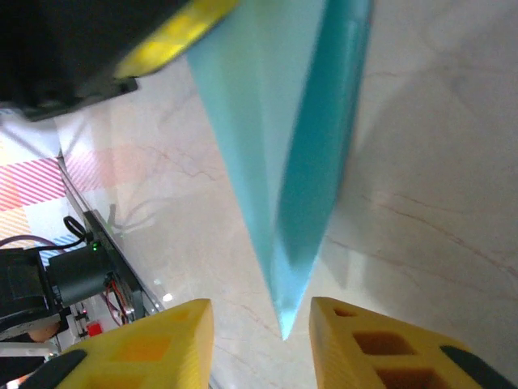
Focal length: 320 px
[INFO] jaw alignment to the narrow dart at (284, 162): 0.8 cm to the right and 3.5 cm up.
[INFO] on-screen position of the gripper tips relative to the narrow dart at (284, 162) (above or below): Below.
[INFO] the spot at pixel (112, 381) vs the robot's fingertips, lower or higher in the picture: Lower.
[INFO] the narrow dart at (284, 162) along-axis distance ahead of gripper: 3.5 cm.
